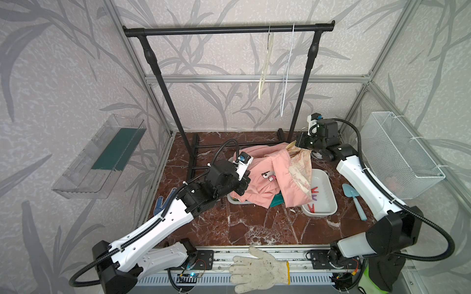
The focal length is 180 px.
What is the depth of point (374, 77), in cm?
93.7
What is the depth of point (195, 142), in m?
1.135
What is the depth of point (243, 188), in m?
0.608
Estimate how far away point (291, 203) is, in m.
0.766
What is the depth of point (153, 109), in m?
1.079
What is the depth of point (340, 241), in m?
0.647
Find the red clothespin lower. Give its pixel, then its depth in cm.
(311, 209), 88.2 cm
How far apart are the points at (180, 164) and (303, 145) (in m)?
0.721
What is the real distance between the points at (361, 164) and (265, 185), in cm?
37.9
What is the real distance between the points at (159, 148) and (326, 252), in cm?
107.9
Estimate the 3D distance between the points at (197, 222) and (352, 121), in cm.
109.4
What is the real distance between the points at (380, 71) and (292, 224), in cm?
88.1
